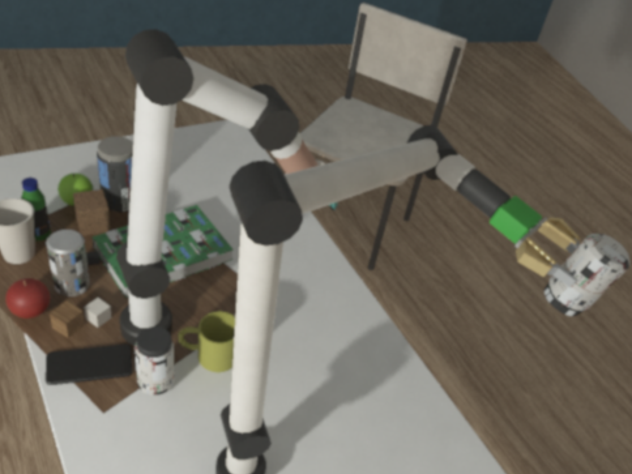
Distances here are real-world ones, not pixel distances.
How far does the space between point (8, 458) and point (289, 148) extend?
144.1 centimetres

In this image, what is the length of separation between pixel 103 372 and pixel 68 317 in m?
0.125

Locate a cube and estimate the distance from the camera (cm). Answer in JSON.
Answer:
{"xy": [67, 319], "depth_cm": 122.7}

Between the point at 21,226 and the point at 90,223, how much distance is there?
16.1cm

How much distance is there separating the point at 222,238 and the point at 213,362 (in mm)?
330

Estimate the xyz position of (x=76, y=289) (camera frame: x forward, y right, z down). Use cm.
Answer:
(130.6, -46.1, 10.1)

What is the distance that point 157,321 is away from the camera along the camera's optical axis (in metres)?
1.251

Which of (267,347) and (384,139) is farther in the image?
(384,139)

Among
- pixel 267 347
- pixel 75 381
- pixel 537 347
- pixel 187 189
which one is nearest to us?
pixel 267 347

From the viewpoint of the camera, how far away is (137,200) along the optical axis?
105.8 centimetres

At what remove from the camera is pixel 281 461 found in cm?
111.8

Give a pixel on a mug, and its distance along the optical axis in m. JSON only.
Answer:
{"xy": [216, 332], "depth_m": 1.267}

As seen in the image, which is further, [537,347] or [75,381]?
[537,347]

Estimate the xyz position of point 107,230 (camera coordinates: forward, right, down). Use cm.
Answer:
(146.3, -44.7, -1.4)

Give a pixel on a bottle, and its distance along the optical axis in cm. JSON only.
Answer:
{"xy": [38, 208], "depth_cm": 136.6}

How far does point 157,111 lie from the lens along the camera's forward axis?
3.142 feet

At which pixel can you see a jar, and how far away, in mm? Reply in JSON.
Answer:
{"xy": [154, 361], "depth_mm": 1111}

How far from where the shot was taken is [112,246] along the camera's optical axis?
4.579ft

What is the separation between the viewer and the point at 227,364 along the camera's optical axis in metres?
1.227

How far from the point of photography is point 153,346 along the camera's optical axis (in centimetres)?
110.8

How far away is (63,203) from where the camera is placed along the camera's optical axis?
151.7cm
